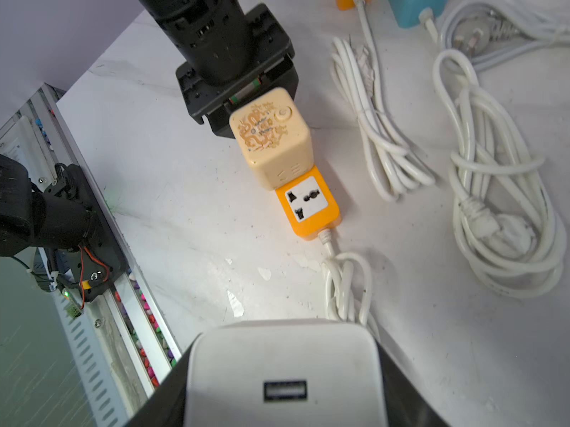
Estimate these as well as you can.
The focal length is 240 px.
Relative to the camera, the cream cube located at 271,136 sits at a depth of 202mm.
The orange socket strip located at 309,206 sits 230mm from the camera.
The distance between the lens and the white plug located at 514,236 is 185mm.
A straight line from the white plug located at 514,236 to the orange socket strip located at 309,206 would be 161mm long.
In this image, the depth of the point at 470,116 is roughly 208mm.
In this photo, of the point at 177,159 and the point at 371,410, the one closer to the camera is the point at 371,410.
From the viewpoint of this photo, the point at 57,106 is 425mm away.
